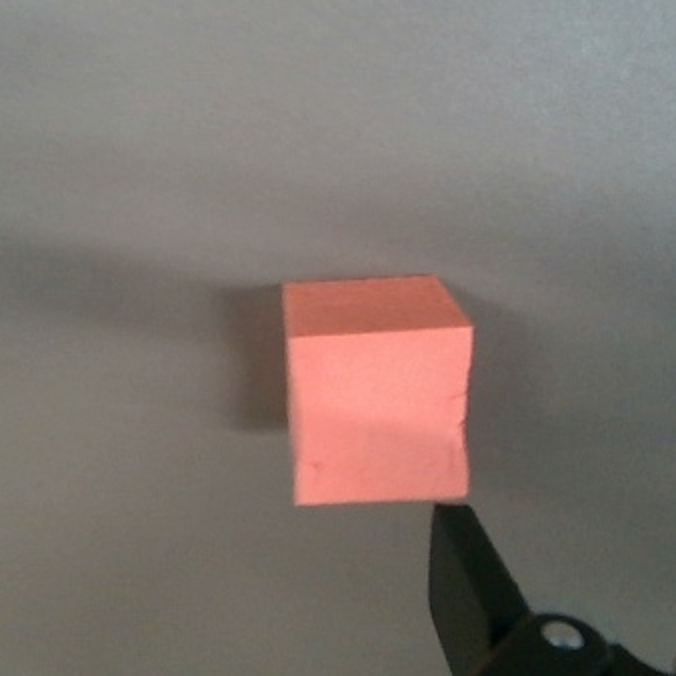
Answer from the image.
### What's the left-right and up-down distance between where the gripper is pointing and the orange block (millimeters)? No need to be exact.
Right: 49 millimetres, then up: 13 millimetres.

